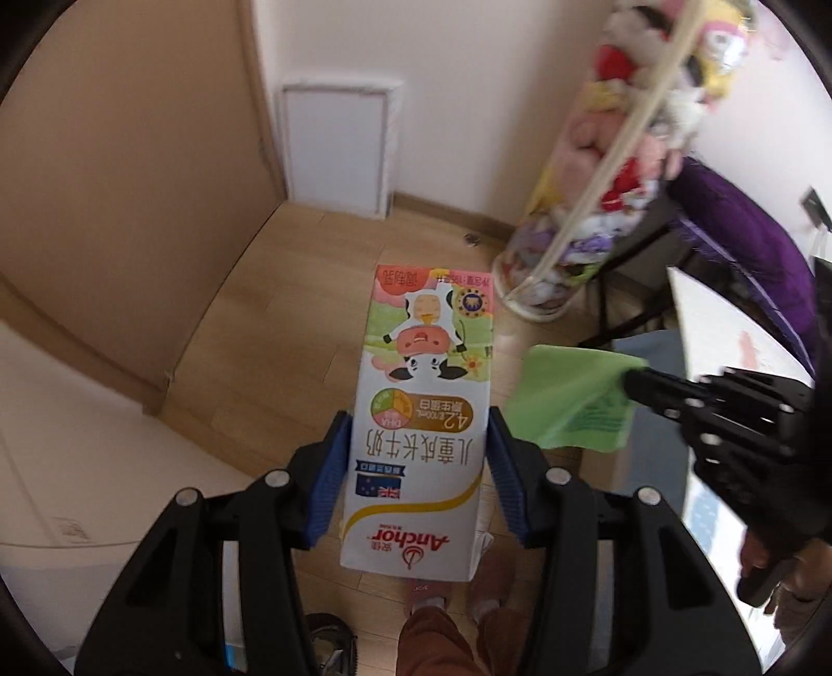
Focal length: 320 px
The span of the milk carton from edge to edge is 4.4 cm.
